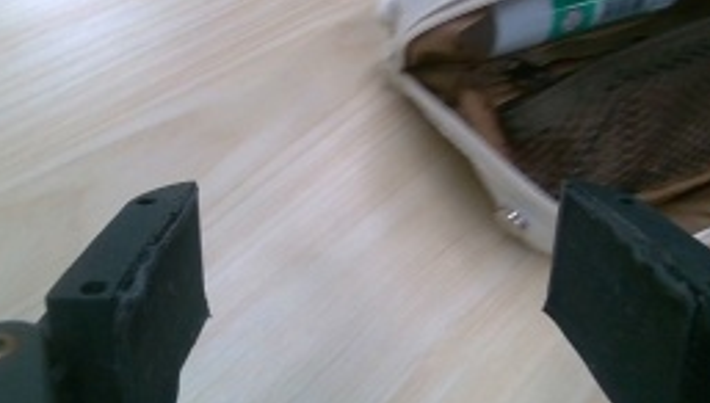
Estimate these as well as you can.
Question: How far into the scene is the green-labelled tube at pixel [584, 4], counting from the camera?
Answer: 21.9 cm

Question: What's nearer the camera in this picture, point [316, 332] or point [158, 45]?
Answer: point [316, 332]

Question: How far is point [471, 89] from me, looking through this camera?
Answer: 17.5 cm

